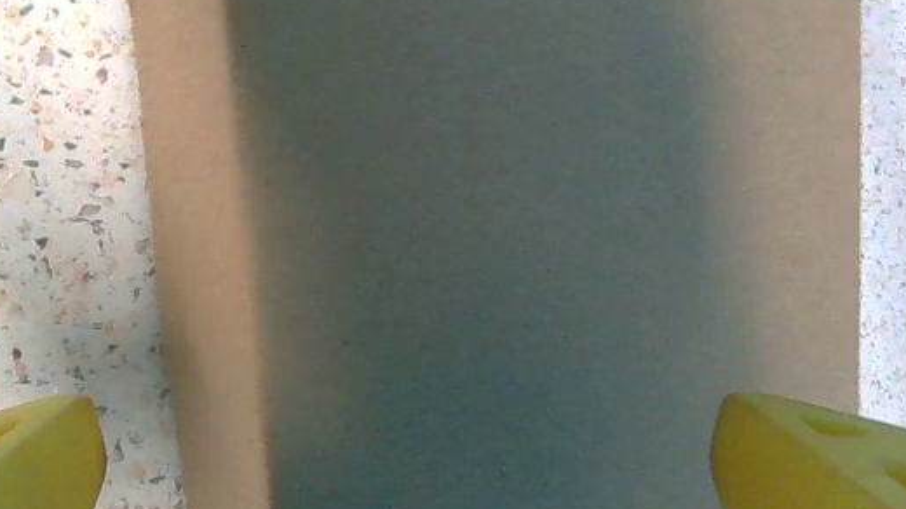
Sideways move to line up with the box seen at (516, 101), please. In m, please.
-> 0.018 metres to the right
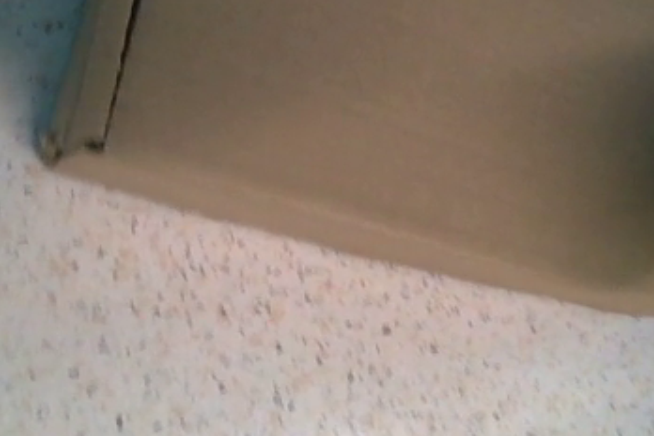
Sideways move to line up with the paper box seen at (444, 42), please.
[a] 0.039 metres to the left
[b] 0.039 metres to the right
-> [b] 0.039 metres to the right
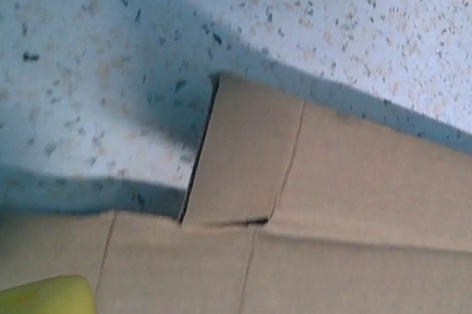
Sideways move to line up with the paper box seen at (387, 212), please.
[a] 0.037 metres to the right
[b] 0.037 metres to the left
-> [a] 0.037 metres to the right
